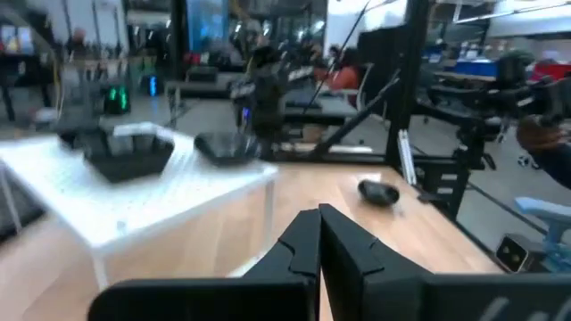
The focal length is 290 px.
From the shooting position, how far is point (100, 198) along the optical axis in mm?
268

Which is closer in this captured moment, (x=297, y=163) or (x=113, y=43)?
(x=297, y=163)

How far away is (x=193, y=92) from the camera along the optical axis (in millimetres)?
1164

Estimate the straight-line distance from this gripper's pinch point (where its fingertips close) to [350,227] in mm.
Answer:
28

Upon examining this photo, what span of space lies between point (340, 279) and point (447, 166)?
2.887 feet

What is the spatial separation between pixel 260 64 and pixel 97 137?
35.0 cm

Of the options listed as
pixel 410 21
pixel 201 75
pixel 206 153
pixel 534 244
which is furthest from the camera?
pixel 201 75

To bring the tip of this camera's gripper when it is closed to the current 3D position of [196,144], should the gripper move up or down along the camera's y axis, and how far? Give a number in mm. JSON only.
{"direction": "up", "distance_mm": 42}

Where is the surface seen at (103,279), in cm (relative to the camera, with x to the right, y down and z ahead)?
(-14.4, 9.0, 22.2)

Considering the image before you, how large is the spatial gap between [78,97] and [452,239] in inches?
170.18

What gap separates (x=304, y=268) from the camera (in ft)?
0.200

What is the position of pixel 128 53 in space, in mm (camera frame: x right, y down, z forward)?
(-2077, -1423, 3721)

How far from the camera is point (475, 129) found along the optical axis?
0.855 m

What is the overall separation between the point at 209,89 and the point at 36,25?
3456mm

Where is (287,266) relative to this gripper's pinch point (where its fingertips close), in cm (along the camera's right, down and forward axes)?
(-1.0, 0.3, -4.8)

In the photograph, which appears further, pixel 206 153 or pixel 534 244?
pixel 534 244

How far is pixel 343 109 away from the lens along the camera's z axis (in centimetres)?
122.3

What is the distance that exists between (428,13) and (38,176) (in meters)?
0.805

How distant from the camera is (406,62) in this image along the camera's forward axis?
2.384 feet

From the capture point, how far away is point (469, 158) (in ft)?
2.766

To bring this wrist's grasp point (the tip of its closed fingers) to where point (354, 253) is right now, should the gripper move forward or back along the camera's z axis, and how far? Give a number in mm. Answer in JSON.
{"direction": "back", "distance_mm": 42}

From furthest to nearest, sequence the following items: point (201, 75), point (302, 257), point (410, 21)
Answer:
point (201, 75) > point (410, 21) > point (302, 257)

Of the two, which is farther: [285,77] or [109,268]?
[285,77]

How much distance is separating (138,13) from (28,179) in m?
4.159

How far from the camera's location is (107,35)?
141.07 inches

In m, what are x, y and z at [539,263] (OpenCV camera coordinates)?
(0.328, 0.130, 0.373)

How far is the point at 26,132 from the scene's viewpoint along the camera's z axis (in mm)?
3127
